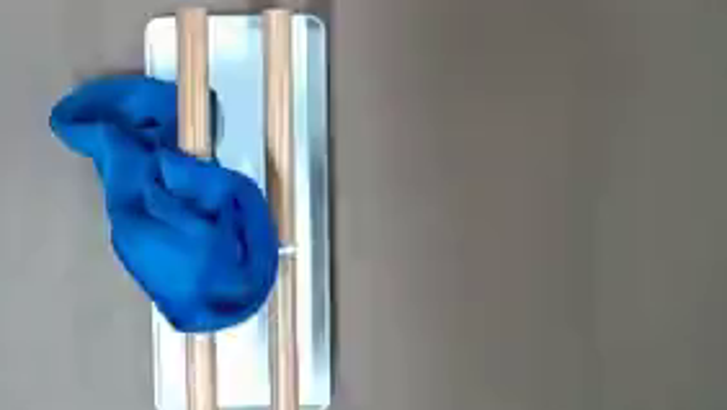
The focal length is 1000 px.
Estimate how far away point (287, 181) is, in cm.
50.0
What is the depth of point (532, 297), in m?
0.61
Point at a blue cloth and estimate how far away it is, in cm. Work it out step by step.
Location: (197, 238)
Edges: (112, 242), (214, 162)
Apparent size = sqrt((214 - 112)^2 + (242 - 162)^2) = 130 px
Actual size: about 6.1 cm
Distance = focal length * actual size / apparent size = 1000 * 6.1 / 130 = 46.9 cm
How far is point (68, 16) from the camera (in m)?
0.59
